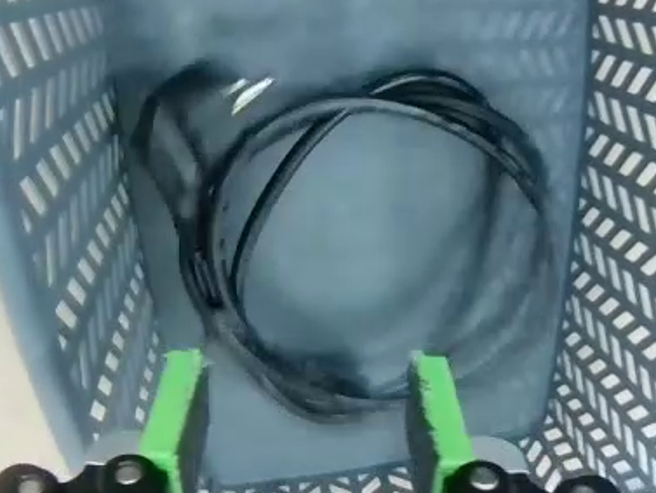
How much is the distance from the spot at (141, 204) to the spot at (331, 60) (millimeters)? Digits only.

98

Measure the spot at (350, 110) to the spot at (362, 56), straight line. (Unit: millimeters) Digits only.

23

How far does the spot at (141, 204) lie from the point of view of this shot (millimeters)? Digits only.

257

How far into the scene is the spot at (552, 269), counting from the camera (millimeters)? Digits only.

300

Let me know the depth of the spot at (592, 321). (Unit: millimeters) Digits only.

287

